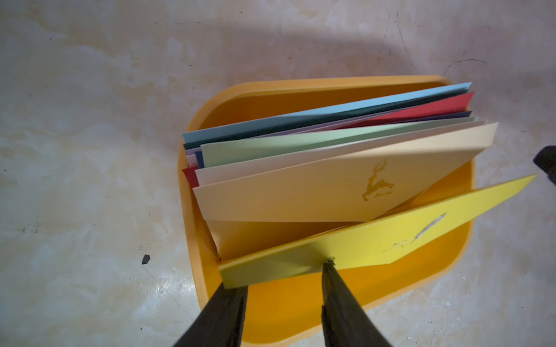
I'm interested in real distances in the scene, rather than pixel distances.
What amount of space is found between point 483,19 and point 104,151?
0.468 metres

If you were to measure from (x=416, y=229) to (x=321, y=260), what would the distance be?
65mm

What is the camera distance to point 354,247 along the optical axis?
3.87 inches

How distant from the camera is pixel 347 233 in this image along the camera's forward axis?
3.53 inches

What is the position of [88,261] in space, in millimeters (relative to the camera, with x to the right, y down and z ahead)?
(-148, 69, 150)

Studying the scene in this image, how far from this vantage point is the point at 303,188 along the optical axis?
107 mm

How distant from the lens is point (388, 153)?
0.393 feet

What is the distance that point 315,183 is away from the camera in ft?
0.357

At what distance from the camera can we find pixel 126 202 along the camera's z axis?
0.154 m

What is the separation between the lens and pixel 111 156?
14.9 cm

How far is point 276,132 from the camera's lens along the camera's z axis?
0.374 feet

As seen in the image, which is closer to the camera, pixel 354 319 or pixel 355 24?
pixel 354 319

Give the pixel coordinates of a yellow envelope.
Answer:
(391,231)

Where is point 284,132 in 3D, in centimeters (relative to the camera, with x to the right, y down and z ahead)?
(0.2, -1.8, 11.1)

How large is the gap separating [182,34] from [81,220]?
0.156m

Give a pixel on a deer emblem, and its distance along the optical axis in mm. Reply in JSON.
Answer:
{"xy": [379, 186], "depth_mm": 128}

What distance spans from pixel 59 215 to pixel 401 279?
10.85 inches

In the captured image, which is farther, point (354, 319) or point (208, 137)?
point (208, 137)
